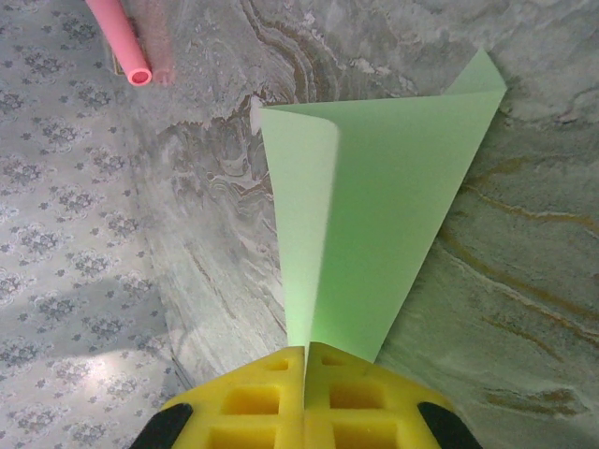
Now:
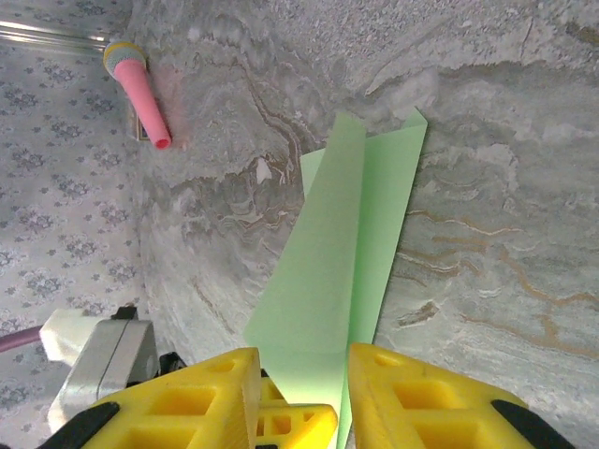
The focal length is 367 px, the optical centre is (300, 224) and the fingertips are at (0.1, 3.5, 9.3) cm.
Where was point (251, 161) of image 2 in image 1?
[242, 101]
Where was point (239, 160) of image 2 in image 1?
[227, 99]
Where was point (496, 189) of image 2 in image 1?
out of view
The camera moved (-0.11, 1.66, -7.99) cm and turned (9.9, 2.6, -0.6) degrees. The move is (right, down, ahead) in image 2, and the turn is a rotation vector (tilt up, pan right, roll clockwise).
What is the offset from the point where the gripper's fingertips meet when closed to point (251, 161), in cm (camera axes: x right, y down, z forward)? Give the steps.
In image 1: (242, 101)
Lens distortion: small
Without the rotation = (242, 101) rotated by (-9.9, -2.6, 0.6) degrees = (228, 167)
Parallax in x = 228 - 251 = -23 px
Pixels from centre = 228 - 300 = -72 px
Depth = (focal length * move right - pixels from centre * move ahead) / parallax = (367 * (-0.11) - (-72) * (-7.99)) / (-23) = (-40.37 - 575.28) / (-23) = -615.65 / (-23) = 26.8 cm
Right of the camera = (x - centre x) * depth / focal length = (251 - 300) * 26.8 / 367 = -3.6 cm
Down from the camera = (y - centre y) * depth / focal length = (161 - 224) * 26.8 / 367 = -4.6 cm
Offset = (right, down, depth) - fingertips = (-3.6, -4.6, 26.8) - (0.1, 3.5, 9.3) = (-3.7, -8.1, 17.5) cm
Is that point where the fingertips would close? no
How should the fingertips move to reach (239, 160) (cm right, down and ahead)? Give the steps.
In image 1: (227, 99)
Lens distortion: small
Without the rotation = (227, 99) rotated by (-9.9, -2.6, 0.6) degrees = (214, 165)
Parallax in x = 214 - 239 = -25 px
Pixels from centre = 214 - 300 = -86 px
Depth = (focal length * move right - pixels from centre * move ahead) / parallax = (367 * (-0.11) - (-86) * (-7.99)) / (-25) = (-40.37 - 687.14) / (-25) = -727.51 / (-25) = 29.1 cm
Right of the camera = (x - centre x) * depth / focal length = (239 - 300) * 29.1 / 367 = -4.8 cm
Down from the camera = (y - centre y) * depth / focal length = (160 - 224) * 29.1 / 367 = -5.1 cm
Offset = (right, down, depth) - fingertips = (-4.8, -5.1, 29.1) - (0.1, 3.5, 9.3) = (-4.9, -8.6, 19.8) cm
Is that point where the fingertips would close? no
